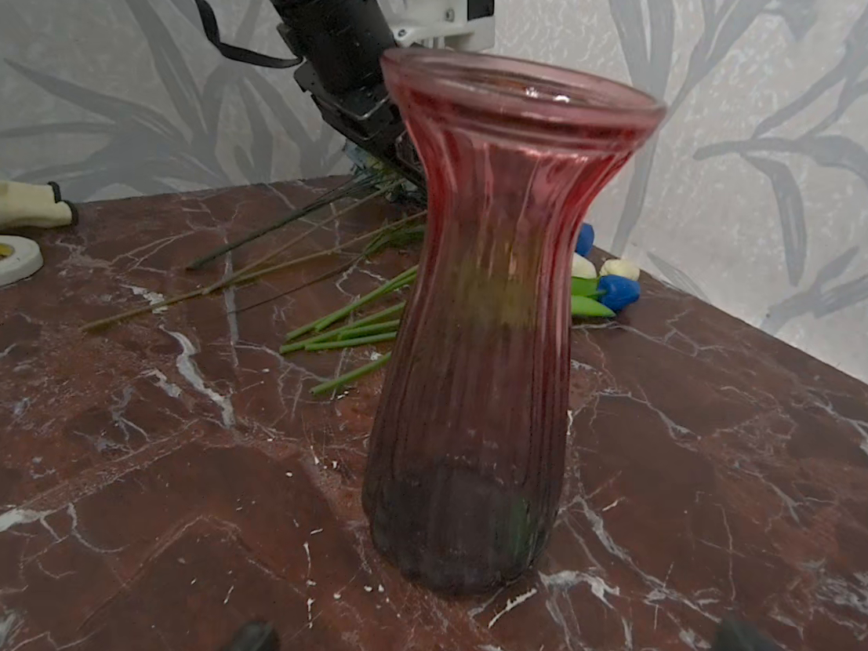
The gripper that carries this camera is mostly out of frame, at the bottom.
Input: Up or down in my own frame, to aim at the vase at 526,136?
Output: up
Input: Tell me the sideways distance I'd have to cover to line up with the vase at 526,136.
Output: right: 0.013 m
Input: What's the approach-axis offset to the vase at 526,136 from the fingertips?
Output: 0.099 m
